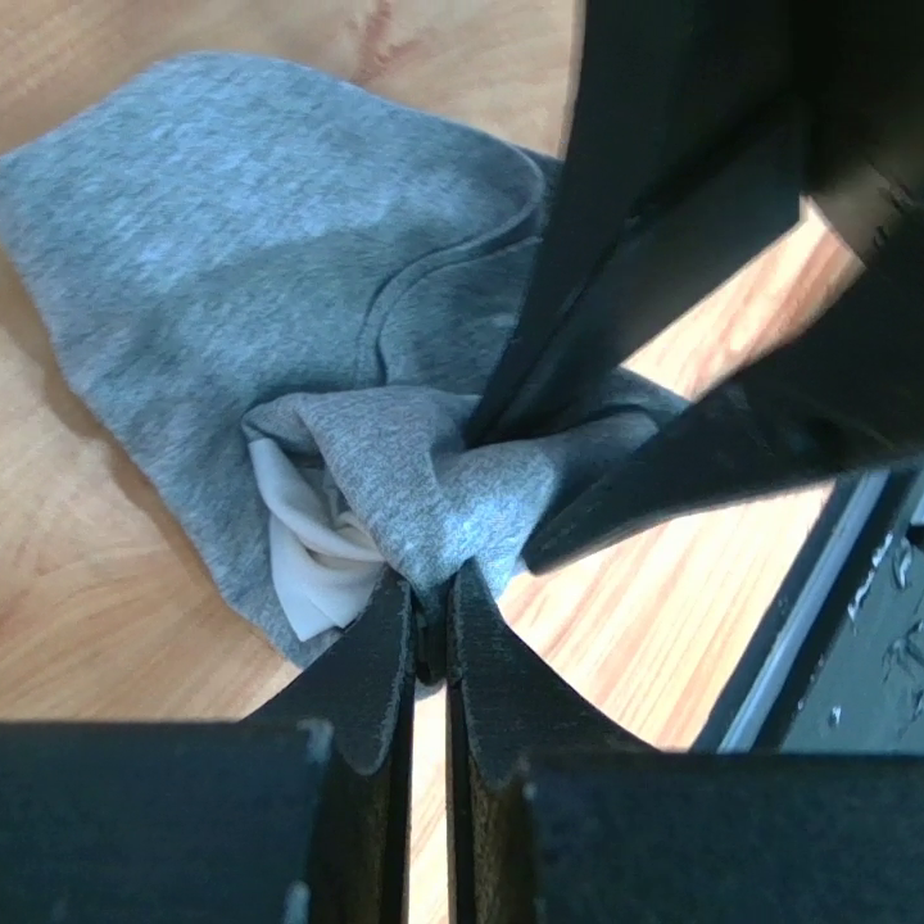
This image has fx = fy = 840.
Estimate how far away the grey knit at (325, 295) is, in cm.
14.2
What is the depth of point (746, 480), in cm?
11.6
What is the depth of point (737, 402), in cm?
11.1
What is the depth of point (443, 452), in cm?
14.0
